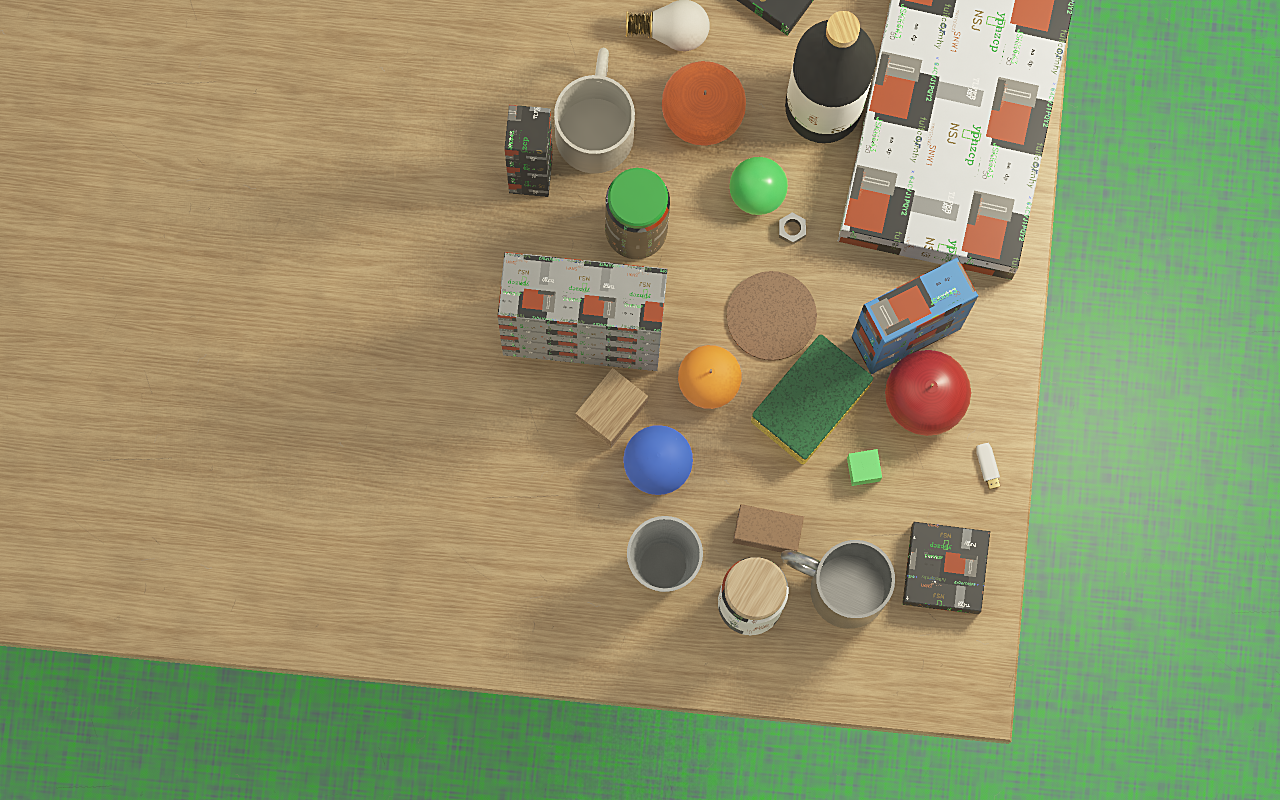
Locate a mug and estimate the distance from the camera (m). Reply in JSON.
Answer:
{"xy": [594, 121], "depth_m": 3.716}

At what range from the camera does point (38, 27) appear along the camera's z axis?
3729mm

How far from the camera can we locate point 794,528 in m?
3.623

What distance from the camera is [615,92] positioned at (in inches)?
144.44

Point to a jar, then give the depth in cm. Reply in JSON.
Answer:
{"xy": [752, 596], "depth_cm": 351.1}

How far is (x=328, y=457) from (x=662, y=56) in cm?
51.4

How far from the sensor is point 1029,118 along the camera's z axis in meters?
3.666

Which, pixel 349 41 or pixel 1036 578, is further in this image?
pixel 1036 578

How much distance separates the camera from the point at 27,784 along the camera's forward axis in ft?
14.654

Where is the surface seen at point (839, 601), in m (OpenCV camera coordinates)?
(0.192, 0.194, 3.643)

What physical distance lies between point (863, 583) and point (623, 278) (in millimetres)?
405

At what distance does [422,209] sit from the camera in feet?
12.154

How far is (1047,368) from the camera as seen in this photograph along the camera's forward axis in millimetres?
4561

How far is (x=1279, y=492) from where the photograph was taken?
4540 mm

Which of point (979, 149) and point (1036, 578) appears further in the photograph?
point (1036, 578)

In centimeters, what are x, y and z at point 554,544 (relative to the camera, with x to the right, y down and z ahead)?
(-8.2, 13.9, 365.3)

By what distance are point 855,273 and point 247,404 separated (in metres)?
0.605

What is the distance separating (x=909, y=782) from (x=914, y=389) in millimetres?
989
